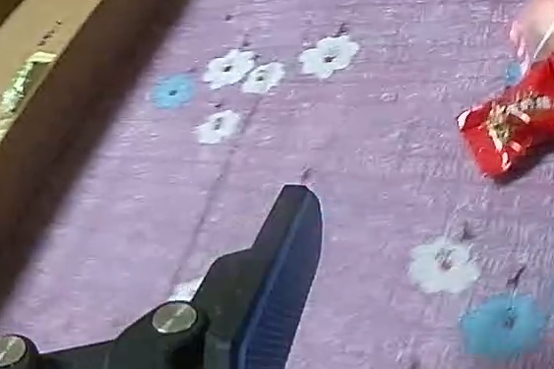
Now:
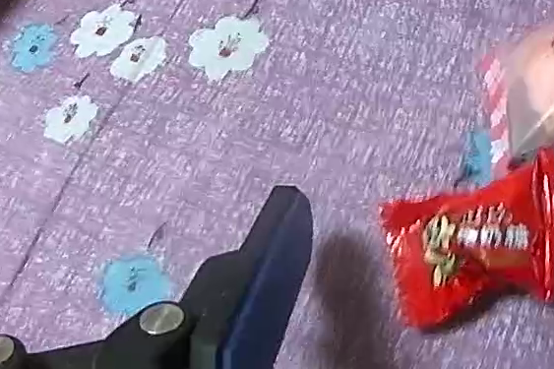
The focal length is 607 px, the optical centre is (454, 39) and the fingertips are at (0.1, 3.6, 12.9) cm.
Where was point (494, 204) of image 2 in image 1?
[526, 89]
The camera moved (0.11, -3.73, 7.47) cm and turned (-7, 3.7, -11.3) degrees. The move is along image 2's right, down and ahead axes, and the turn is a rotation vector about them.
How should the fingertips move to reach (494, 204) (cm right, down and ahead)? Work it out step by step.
Match in image 1: (526, 89)
Lens distortion: small
Corrected for the turn = (526, 89) rotated by (7, -3.7, 11.3) degrees = (483, 24)
Disparity in y = 24 - 204 = -180 px
Pixels from centre = 24 - 39 = -15 px
Depth = (focal length · move down - pixels from centre · move ahead) / disparity = (607 · (-3.73) - (-15) · 7.47) / (-180) = (-2264.11 - (-112.05)) / (-180) = -2152.06 / (-180) = 12.0 cm
Right of the camera = (x - centre x) · depth / focal length = (494 - 454) · 12.0 / 607 = 0.8 cm
Down from the camera = (y - centre y) · depth / focal length = (204 - 39) · 12.0 / 607 = 3.3 cm
Offset = (right, down, depth) - fingertips = (0.8, 3.3, 12.0) - (0.1, 3.6, 12.9) = (0.7, -0.3, -0.9) cm
Would the fingertips close on that exact spot? yes
